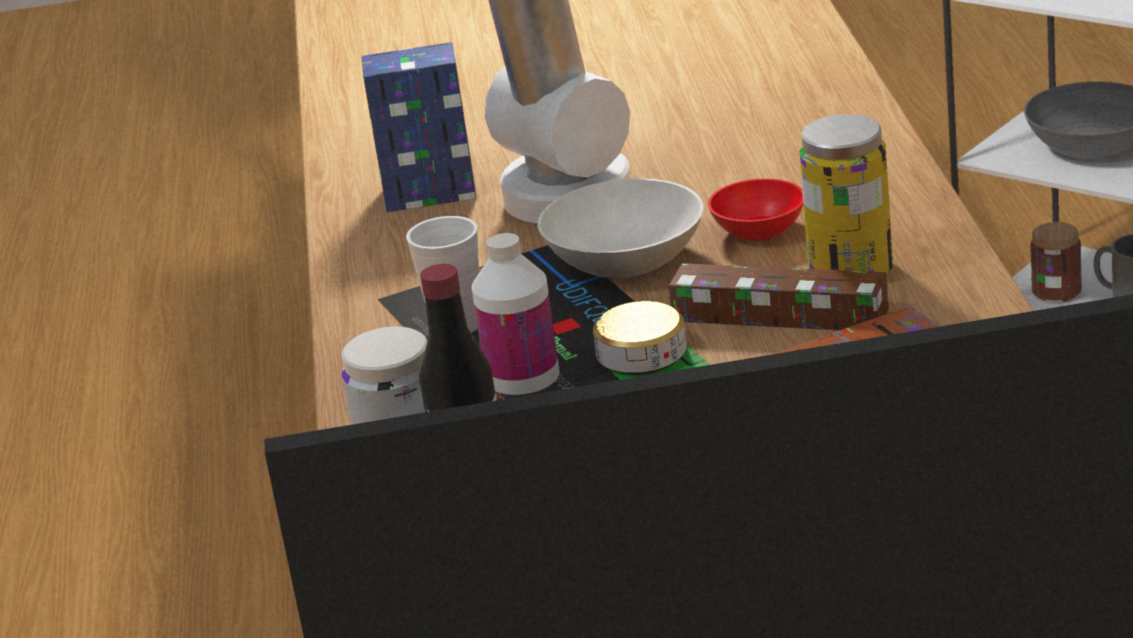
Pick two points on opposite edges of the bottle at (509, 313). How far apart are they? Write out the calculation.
Physical span ≈ 6.8 cm
Edge pixels: (476, 319), (549, 308)
Apparent span = sqrt((549 - 476)^2 + (319 - 308)^2) = 74 px
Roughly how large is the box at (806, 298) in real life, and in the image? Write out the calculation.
Physical span ≈ 20.8 cm
Edge pixels: (669, 292), (888, 302)
Apparent span = sqrt((888 - 669)^2 + (302 - 292)^2) = 219 px
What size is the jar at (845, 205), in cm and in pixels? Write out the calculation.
Physical span ≈ 14.8 cm
Edge pixels: (840, 114), (850, 269)
Apparent span = sqrt((850 - 840)^2 + (269 - 114)^2) = 155 px
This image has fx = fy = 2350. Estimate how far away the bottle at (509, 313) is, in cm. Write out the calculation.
Distance = focal length * physical span / apparent span = 2350 * 6.8 / 74 = 215.9 cm
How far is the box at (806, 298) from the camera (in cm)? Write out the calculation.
Distance = focal length * physical span / apparent span = 2350 * 20.8 / 219 = 223.2 cm
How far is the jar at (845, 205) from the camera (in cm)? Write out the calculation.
Distance = focal length * physical span / apparent span = 2350 * 14.8 / 155 = 224.4 cm
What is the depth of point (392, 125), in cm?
250.0
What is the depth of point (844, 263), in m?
2.247
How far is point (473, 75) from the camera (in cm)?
286.6
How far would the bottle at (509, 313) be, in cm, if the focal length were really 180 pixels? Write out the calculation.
Distance = focal length * physical span / apparent span = 180 * 6.8 / 74 = 16.5 cm
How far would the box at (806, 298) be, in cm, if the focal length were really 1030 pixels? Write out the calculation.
Distance = focal length * physical span / apparent span = 1030 * 20.8 / 219 = 97.8 cm
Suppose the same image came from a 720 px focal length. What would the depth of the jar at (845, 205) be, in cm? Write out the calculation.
Distance = focal length * physical span / apparent span = 720 * 14.8 / 155 = 68.7 cm
